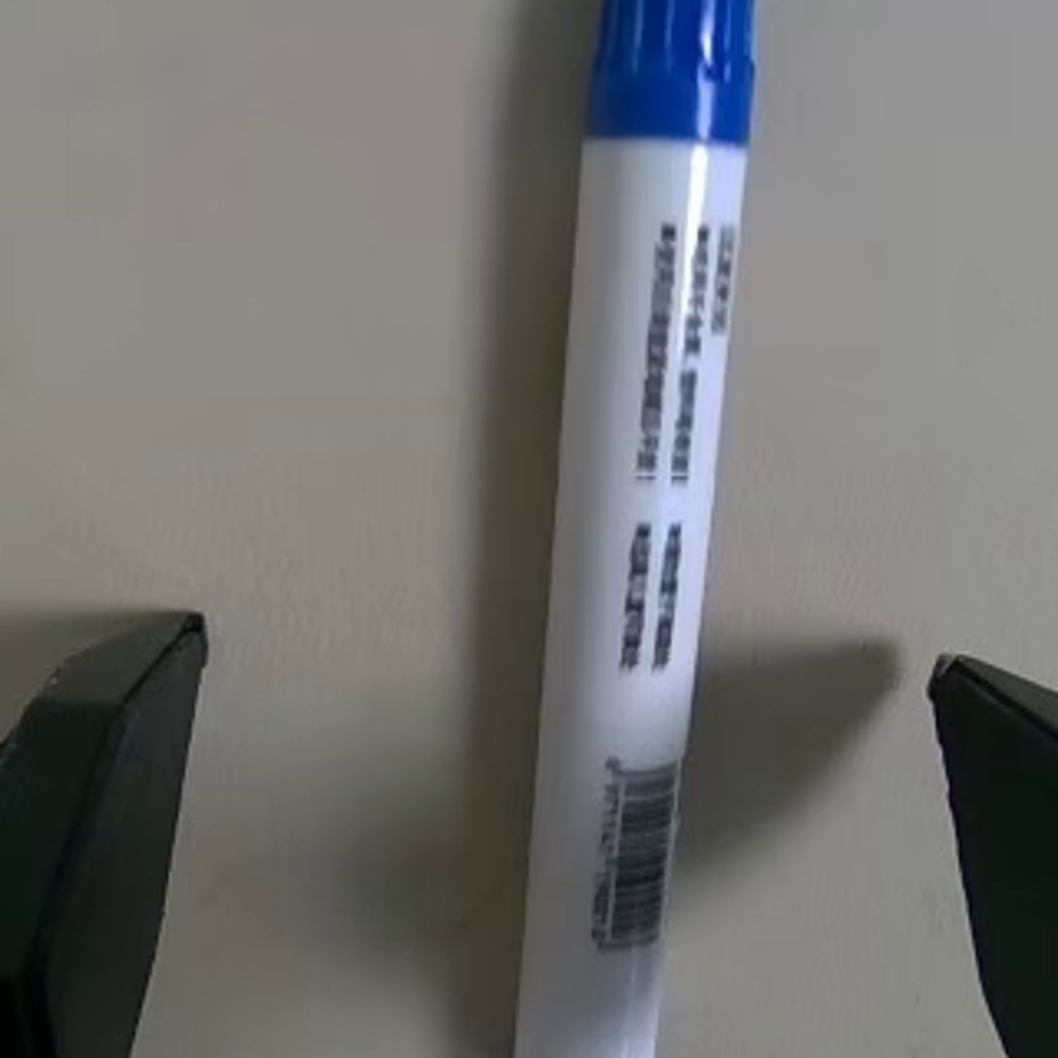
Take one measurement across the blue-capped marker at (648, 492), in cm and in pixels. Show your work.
Actual size: about 1.5 cm
Endpoints: (559, 485), (714, 498)
Apparent size = sqrt((714 - 559)^2 + (498 - 485)^2) = 156 px
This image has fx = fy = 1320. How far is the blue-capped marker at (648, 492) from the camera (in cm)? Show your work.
Depth = focal length * actual size / apparent size = 1320 * 1.5 / 156 = 12.7 cm
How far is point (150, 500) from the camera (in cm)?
13.0
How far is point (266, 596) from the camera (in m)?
0.133
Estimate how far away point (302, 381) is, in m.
0.128
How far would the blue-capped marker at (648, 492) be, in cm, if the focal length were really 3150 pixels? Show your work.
Depth = focal length * actual size / apparent size = 3150 * 1.5 / 156 = 30.3 cm
